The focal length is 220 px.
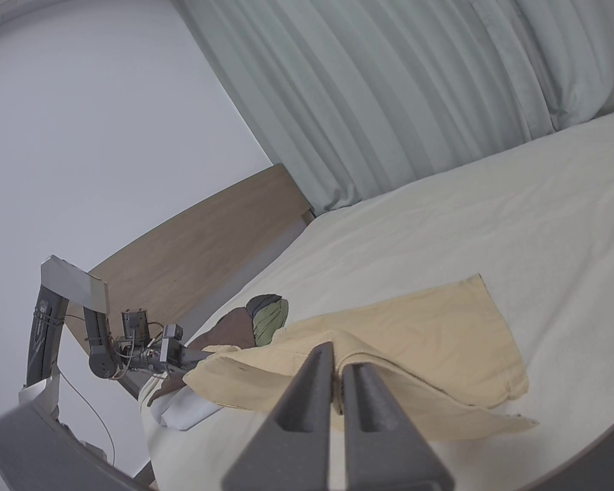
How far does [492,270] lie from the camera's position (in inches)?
12.44

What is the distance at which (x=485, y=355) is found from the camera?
209mm

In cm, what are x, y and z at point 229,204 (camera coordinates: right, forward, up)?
(-44.3, 122.8, 22.7)

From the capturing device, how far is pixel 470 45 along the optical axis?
0.562 meters

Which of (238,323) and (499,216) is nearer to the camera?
(499,216)

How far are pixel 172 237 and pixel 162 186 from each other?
0.974 feet

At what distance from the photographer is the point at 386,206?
97.2 cm

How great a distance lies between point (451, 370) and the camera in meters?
0.225

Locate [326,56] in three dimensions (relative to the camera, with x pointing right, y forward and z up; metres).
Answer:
(0.075, 0.914, 0.966)

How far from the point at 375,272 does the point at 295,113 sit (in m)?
1.131

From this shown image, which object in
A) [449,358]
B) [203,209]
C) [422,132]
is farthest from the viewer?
[203,209]

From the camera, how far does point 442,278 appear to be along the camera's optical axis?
0.390 metres

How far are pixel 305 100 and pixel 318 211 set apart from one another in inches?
28.10

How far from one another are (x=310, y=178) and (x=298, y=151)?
0.634 ft

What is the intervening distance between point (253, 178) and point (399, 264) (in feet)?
3.662

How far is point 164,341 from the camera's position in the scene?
0.406 metres

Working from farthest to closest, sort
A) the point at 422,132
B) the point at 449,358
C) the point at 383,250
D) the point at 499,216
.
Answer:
the point at 422,132 > the point at 383,250 > the point at 499,216 > the point at 449,358

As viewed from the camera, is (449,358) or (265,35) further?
(265,35)

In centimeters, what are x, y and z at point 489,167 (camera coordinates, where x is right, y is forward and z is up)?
(70.7, 66.0, 29.7)

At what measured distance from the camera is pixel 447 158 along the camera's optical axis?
0.916m

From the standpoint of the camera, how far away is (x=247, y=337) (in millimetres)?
586

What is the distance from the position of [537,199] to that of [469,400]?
50.1 cm
